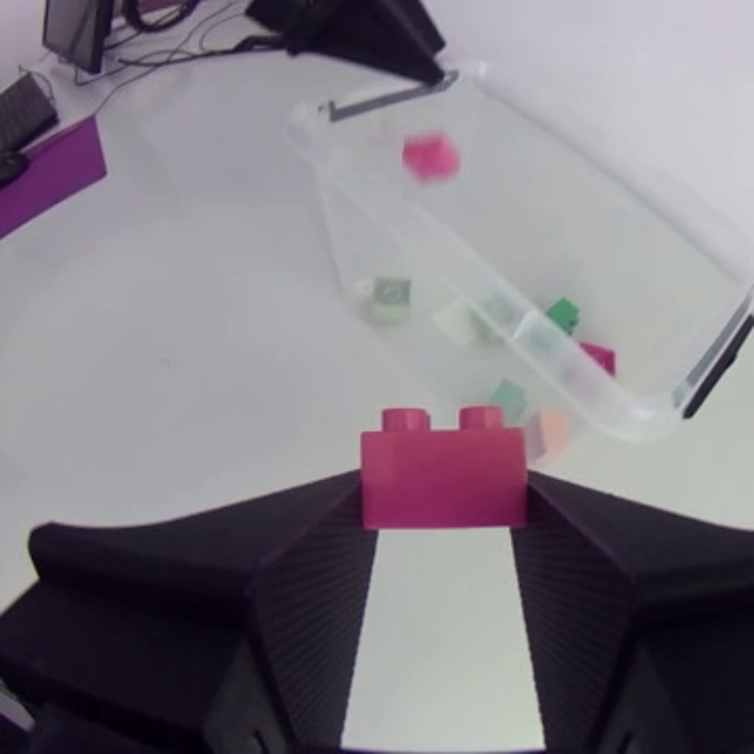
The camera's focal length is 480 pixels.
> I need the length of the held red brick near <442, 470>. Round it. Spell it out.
three centimetres
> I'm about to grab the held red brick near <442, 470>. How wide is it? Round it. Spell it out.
two centimetres
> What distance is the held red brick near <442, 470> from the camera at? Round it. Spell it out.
nine centimetres
